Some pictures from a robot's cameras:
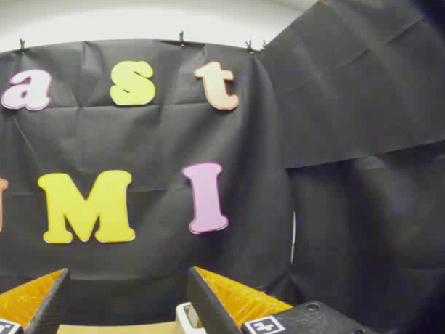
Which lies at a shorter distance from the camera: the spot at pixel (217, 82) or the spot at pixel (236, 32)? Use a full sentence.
Between the spot at pixel (217, 82) and the spot at pixel (236, 32), the one that comes first in depth is the spot at pixel (217, 82).
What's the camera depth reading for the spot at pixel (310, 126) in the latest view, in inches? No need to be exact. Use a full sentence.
In camera coordinates, the spot at pixel (310, 126) in the latest view has a depth of 37 inches.
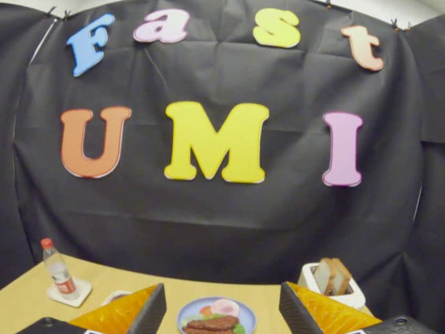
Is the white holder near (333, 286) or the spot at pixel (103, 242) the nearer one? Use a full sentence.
Of the two, the white holder near (333, 286) and the spot at pixel (103, 242), the one nearest the camera is the white holder near (333, 286).
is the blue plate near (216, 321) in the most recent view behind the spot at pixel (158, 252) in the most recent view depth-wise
no
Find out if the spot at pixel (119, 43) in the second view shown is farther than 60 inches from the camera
no
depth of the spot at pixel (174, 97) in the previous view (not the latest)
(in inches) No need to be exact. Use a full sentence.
The spot at pixel (174, 97) in the previous view (not the latest) lies at roughly 40 inches from the camera.
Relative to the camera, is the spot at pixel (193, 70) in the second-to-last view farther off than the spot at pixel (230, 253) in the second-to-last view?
yes
